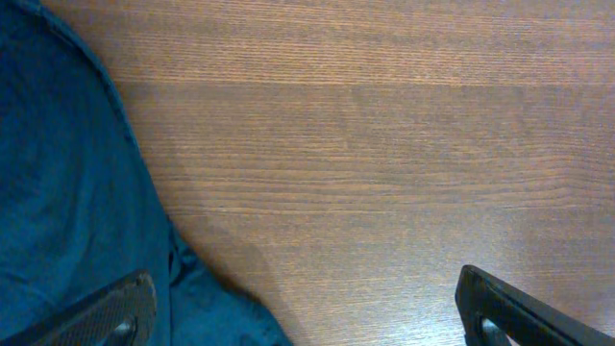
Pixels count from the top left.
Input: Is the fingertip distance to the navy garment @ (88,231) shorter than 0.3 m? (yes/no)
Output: yes
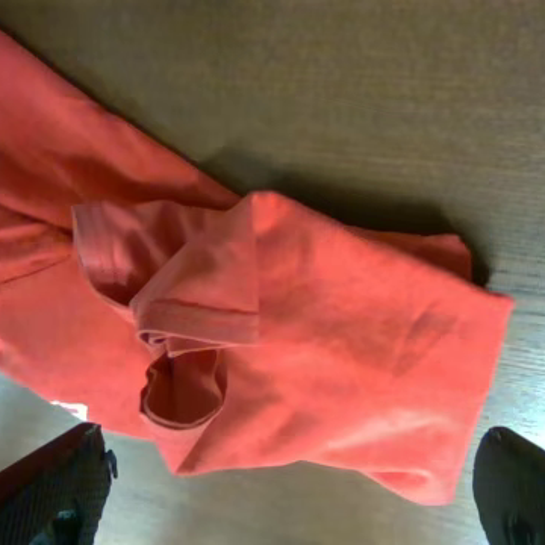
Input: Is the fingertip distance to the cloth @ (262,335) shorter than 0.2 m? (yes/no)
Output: yes
